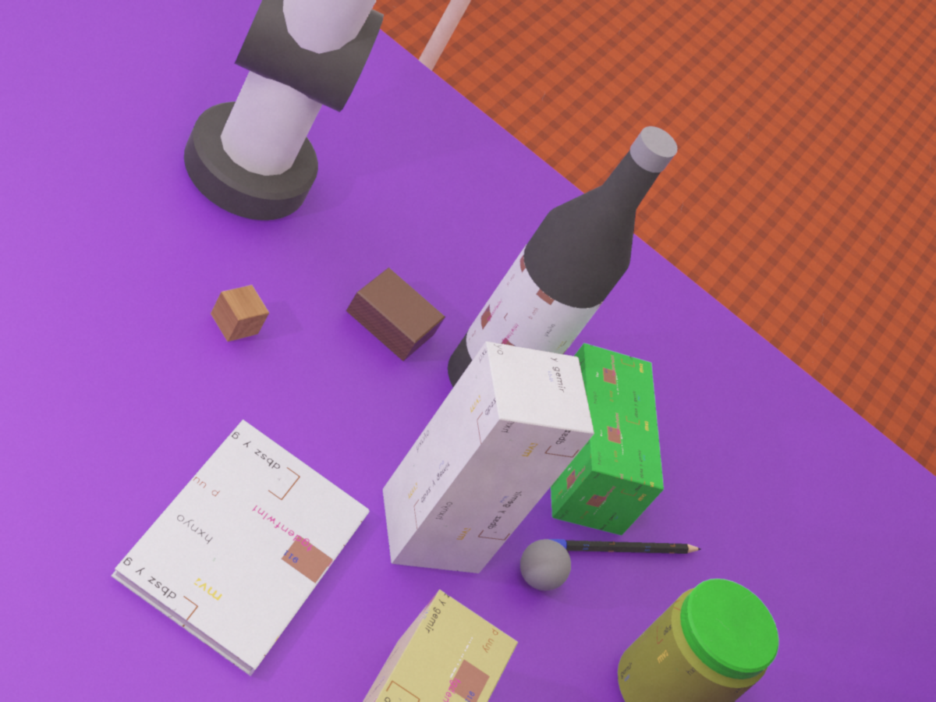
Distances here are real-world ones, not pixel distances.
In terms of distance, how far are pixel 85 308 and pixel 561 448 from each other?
39.6cm

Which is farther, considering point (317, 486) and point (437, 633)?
point (317, 486)

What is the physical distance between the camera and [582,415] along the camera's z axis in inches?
46.60

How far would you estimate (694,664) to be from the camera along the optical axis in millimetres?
1228

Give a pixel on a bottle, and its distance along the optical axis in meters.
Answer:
(569, 261), 1.288 meters

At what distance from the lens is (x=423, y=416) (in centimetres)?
139.1

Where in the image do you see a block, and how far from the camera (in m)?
[395, 313], 1.408 m

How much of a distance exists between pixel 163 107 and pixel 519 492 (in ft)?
1.663

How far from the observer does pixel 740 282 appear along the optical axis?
2.953m

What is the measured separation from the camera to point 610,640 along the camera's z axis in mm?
1330

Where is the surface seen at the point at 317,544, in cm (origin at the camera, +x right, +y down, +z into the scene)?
(-11.2, 14.3, 125.5)

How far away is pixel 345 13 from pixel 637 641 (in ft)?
1.729

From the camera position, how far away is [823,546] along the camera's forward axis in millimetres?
1494

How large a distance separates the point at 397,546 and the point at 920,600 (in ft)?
1.683

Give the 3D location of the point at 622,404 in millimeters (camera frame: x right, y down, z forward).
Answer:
(126, 44, 1389)

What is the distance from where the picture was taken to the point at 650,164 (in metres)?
1.233

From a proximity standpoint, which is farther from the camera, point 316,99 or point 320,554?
point 316,99

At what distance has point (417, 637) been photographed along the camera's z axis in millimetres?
1158

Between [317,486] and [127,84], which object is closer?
[317,486]
